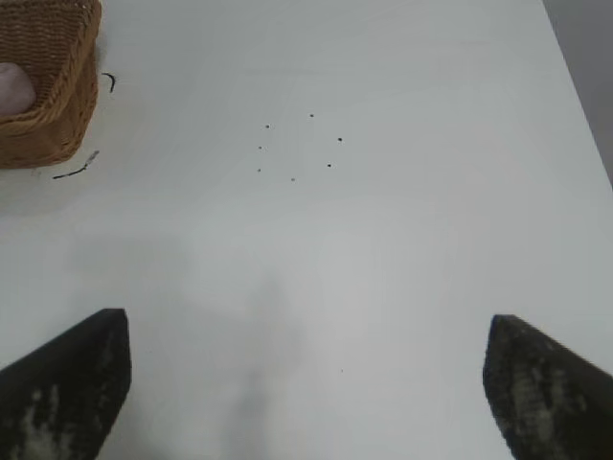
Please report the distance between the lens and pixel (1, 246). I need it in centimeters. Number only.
42.3
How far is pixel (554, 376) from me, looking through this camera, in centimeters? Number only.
9.4
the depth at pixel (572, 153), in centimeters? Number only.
45.6
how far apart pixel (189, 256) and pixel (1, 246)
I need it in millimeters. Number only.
163
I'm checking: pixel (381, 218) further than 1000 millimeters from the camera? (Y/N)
N
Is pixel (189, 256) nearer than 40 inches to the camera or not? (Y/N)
Y
